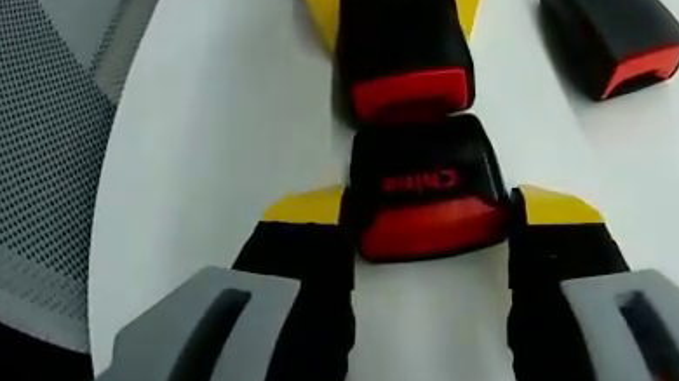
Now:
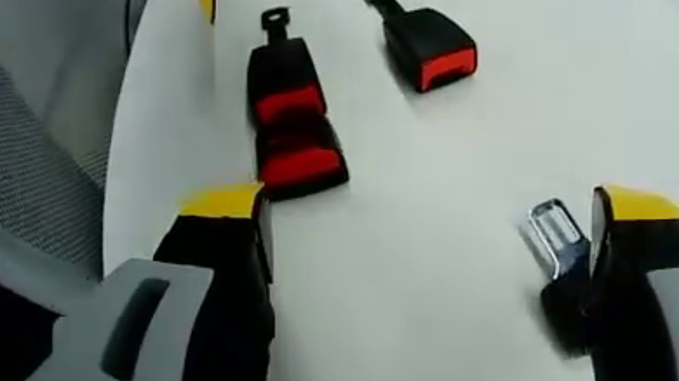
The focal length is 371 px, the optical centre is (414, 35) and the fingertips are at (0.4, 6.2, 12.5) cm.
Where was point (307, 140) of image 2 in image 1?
[453, 181]
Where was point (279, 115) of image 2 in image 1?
[395, 106]
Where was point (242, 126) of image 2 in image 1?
[323, 90]
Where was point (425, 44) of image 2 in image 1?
[619, 31]
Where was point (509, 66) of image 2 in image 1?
out of view
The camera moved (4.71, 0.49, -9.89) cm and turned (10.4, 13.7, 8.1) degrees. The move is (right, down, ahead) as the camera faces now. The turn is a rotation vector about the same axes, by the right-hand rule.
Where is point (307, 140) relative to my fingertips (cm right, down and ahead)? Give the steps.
Same point in image 1: (453, 181)
Lens distortion: small
Without the rotation = (453, 181) rotated by (-10.4, -13.7, -8.1) degrees = (391, 264)
Parallax in y = 264 - 140 = 124 px
Pixels from centre = 264 - 35 = 229 px
Depth = (focal length * move down - pixels from centre * move ahead) / parallax = (371 * 0.49 - 229 * (-9.89)) / 124 = (181.79 - (-2264.81)) / 124 = 2446.6 / 124 = 19.7 cm
Right of the camera ~ -6.0 cm
Down from the camera ~ 5.9 cm
Offset = (right, down, depth) - fingertips = (-6.0, 5.9, 19.7) - (0.4, 6.2, 12.5) = (-6.4, -0.3, 7.2) cm
Is that point where the fingertips would close? no
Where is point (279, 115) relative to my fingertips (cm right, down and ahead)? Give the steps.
Same point in image 1: (395, 106)
Lens distortion: small
Without the rotation = (395, 106) rotated by (-10.4, -13.7, -8.1) degrees = (316, 193)
Parallax in y = 193 - 115 = 78 px
Pixels from centre = 193 - 35 = 158 px
Depth = (focal length * move down - pixels from centre * move ahead) / parallax = (371 * 0.49 - 158 * (-9.89)) / 78 = (181.79 - (-1562.62)) / 78 = 1744.41 / 78 = 22.4 cm
Right of the camera ~ -8.7 cm
Down from the camera ~ 5.1 cm
Offset = (right, down, depth) - fingertips = (-8.7, 5.1, 22.4) - (0.4, 6.2, 12.5) = (-9.1, -1.1, 9.9) cm
Is that point where the fingertips would close? no
